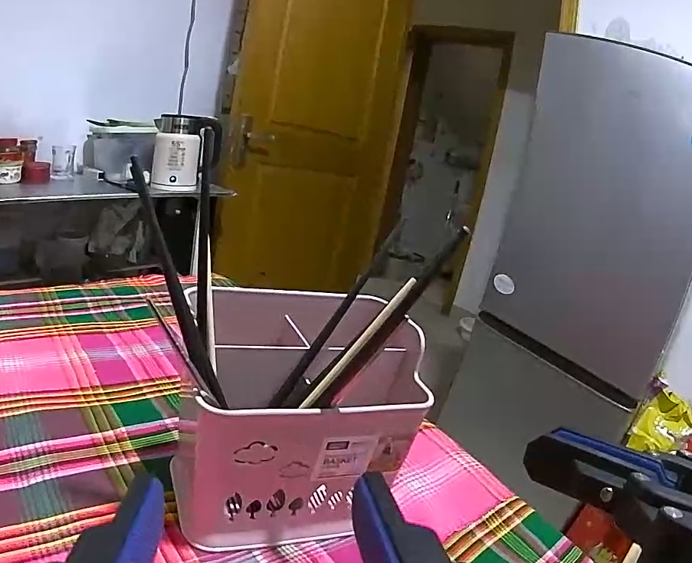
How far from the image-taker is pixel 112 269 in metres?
1.519

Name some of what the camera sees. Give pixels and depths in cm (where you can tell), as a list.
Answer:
- grey fridge [607, 250]: 97.0 cm
- steel counter [17, 192]
- pink utensil basket [309, 449]: 25.5 cm
- wooden door [309, 89]: 169.2 cm

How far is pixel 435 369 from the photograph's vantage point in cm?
233.1

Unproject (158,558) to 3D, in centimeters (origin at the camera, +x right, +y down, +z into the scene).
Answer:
(-10.9, 16.5, 23.1)

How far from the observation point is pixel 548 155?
105.5 centimetres

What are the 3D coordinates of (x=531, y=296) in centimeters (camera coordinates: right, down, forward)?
(46.2, 2.2, 111.0)

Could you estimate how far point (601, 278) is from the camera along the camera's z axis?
0.983 metres

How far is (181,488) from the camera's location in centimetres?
27.2

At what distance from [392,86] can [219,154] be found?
0.982 meters

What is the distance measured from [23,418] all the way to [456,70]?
11.987ft

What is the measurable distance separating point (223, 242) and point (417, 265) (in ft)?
8.265

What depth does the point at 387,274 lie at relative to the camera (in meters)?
3.736

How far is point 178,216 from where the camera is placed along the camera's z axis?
65.13 inches

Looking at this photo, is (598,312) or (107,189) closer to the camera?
(598,312)

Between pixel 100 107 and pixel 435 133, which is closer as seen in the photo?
pixel 100 107

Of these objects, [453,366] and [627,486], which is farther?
[453,366]

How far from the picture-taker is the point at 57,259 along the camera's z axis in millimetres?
1398

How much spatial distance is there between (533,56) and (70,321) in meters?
2.988
